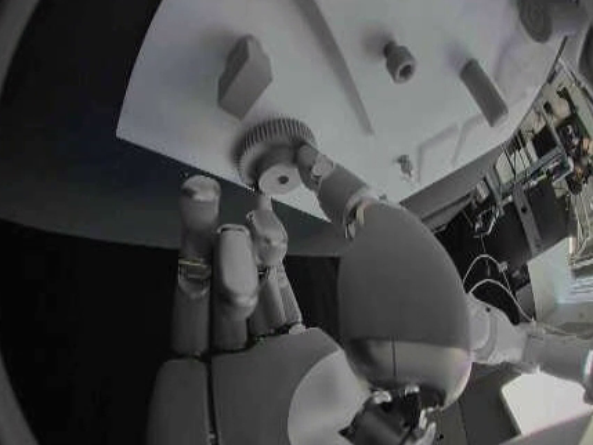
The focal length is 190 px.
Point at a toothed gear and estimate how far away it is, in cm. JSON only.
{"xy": [270, 134], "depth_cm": 10.6}
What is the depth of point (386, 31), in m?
0.06
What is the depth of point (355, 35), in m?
0.06
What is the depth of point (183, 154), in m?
0.11
